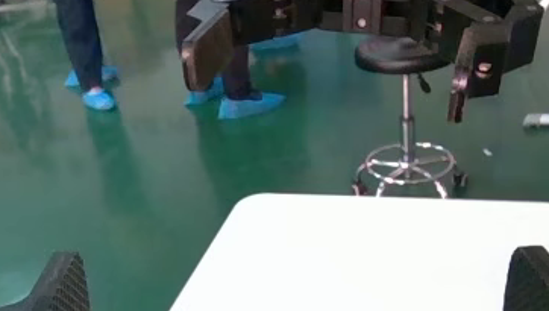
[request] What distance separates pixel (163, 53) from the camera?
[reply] 4.29 metres
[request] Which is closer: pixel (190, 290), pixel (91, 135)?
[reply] pixel (190, 290)
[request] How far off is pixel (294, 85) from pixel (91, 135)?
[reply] 1.10 metres
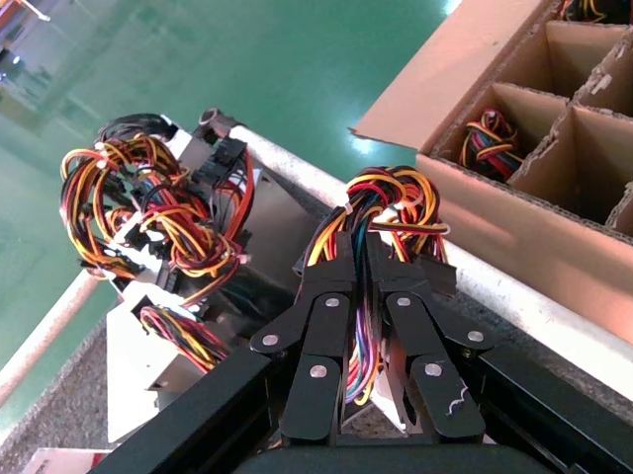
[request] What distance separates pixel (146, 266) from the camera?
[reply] 0.39 metres
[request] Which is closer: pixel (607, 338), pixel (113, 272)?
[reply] pixel (607, 338)
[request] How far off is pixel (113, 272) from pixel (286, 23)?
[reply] 2.41 metres
